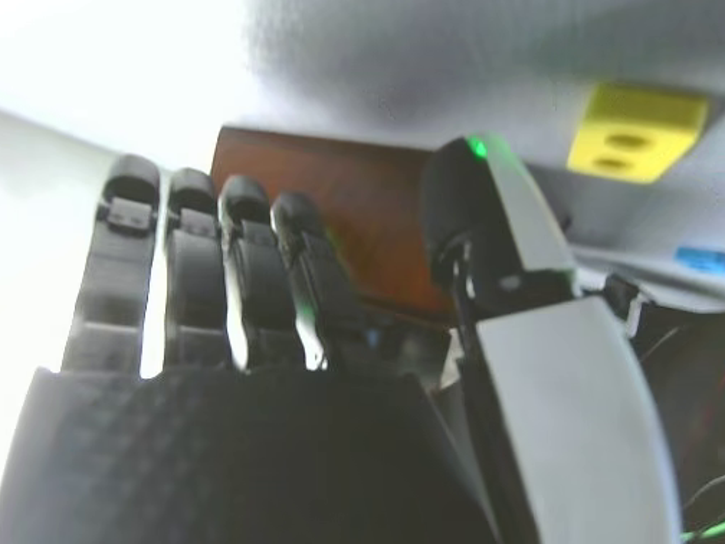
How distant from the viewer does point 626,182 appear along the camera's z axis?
0.572 feet

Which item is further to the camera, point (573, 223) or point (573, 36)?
point (573, 223)

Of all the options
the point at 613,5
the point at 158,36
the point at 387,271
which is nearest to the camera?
the point at 613,5

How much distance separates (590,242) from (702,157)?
202 mm

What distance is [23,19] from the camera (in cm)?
14.8

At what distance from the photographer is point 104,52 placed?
0.542 feet

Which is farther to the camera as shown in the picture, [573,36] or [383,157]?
[383,157]

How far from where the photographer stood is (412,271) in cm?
19.3

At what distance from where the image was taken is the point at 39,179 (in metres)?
0.378

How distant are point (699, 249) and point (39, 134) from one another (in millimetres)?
478

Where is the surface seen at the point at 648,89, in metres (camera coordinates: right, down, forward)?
(0.065, -0.041, 0.106)

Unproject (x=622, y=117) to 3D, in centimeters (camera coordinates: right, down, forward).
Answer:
(5.9, -3.5, 10.6)

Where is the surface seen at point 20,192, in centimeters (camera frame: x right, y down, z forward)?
(-28.2, -6.7, 36.9)

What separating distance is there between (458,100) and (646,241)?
0.202 metres

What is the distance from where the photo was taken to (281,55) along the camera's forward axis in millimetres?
137

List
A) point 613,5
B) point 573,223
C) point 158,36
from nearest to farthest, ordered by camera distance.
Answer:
point 613,5 → point 158,36 → point 573,223

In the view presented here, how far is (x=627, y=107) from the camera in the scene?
106 millimetres

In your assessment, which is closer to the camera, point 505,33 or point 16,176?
point 505,33

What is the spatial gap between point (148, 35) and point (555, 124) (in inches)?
4.93

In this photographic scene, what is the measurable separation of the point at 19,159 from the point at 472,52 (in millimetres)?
395

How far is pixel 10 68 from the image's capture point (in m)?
0.211

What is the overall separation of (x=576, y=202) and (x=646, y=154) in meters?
0.112

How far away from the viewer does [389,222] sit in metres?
0.199
